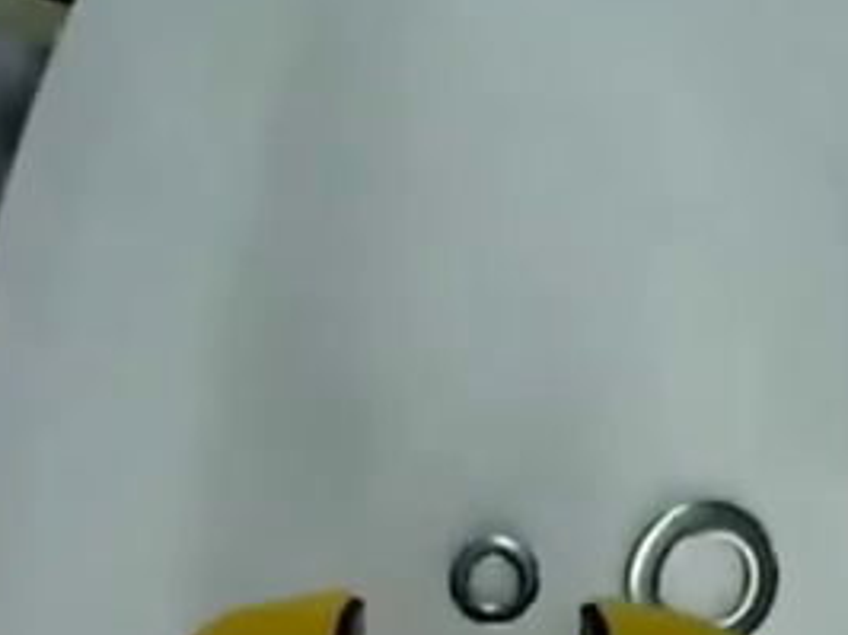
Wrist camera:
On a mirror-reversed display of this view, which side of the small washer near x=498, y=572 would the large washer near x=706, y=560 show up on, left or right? left
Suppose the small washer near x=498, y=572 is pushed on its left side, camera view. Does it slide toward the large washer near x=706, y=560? yes
